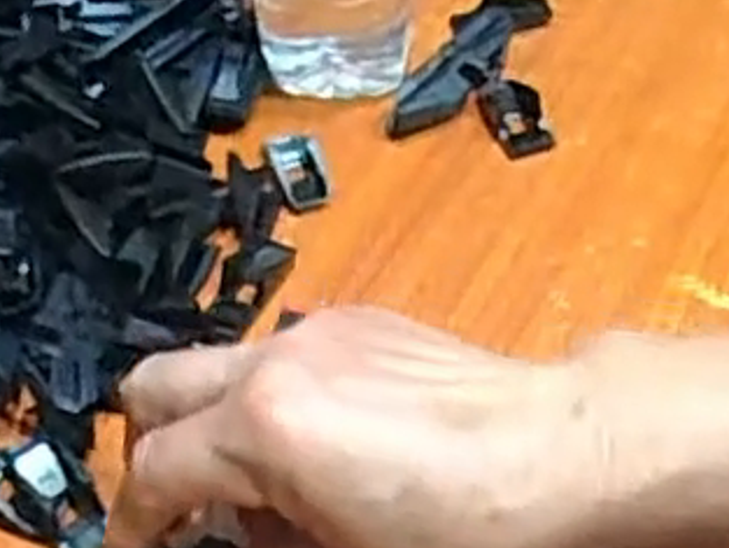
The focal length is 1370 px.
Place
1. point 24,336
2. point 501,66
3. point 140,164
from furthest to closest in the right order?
point 501,66 → point 140,164 → point 24,336

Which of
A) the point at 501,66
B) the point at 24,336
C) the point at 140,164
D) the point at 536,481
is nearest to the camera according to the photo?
the point at 536,481

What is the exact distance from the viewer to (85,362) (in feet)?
1.490

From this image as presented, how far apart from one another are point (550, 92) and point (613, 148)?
37 mm

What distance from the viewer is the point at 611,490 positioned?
33.9cm

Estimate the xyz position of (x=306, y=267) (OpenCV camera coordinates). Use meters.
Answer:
(-0.021, -0.003, 0.505)

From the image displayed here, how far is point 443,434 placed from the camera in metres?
0.342

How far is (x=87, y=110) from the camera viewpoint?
54.5cm

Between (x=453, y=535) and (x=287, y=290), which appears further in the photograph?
(x=287, y=290)

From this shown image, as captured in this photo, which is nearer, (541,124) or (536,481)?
(536,481)

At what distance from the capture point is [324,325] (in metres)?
0.368

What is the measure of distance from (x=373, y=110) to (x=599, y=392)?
0.798 ft

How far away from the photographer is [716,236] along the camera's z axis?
0.505m

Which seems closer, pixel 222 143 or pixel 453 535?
pixel 453 535

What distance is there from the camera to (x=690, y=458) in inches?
13.29

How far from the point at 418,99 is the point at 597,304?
0.378ft

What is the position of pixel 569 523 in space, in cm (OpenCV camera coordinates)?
(4.9, 6.0, 34.0)

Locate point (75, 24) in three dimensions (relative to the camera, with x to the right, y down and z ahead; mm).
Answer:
(-125, -108, 582)

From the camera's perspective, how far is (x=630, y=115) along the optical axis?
55.4 centimetres

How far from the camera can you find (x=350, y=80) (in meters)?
0.582

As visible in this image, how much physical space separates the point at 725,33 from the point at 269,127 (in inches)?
7.69

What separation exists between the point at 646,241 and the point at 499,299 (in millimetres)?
60

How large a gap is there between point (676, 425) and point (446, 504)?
0.194 ft
